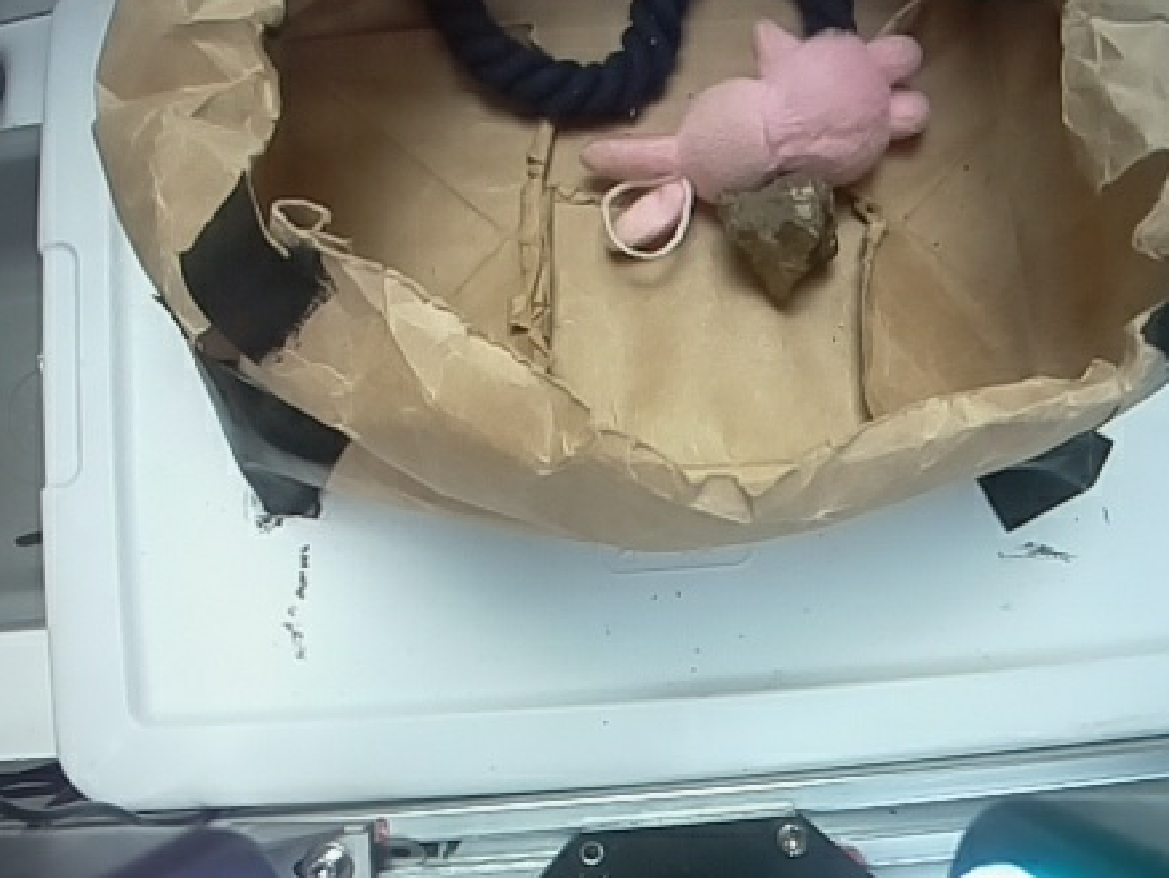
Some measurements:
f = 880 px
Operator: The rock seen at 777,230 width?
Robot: 3.0 cm, roughly.
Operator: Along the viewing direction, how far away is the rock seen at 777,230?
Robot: 25.7 cm or so.
